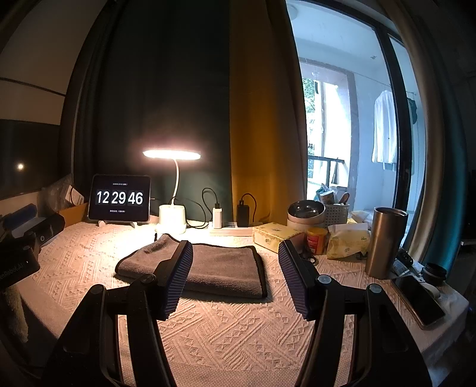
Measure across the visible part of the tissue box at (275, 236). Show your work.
Real size ≈ 14.9 cm
Endpoints: (252, 230), (303, 245)
Size in the image = √((303 − 252)² + (245 − 230)²) = 53 px
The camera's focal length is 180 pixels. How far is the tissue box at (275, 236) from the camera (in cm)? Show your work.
Depth = focal length × real size / size in the image = 180 × 14.9 / 53 = 50.6 cm
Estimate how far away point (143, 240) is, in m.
0.48
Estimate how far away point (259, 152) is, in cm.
59.9
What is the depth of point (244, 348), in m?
0.17
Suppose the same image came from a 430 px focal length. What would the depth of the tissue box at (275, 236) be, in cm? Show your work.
Depth = focal length × real size / size in the image = 430 × 14.9 / 53 = 120.9 cm
